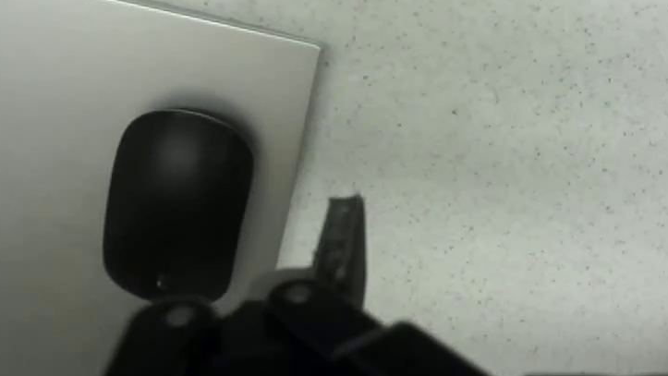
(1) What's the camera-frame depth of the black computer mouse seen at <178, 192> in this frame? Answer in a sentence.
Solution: That's 31.6cm.
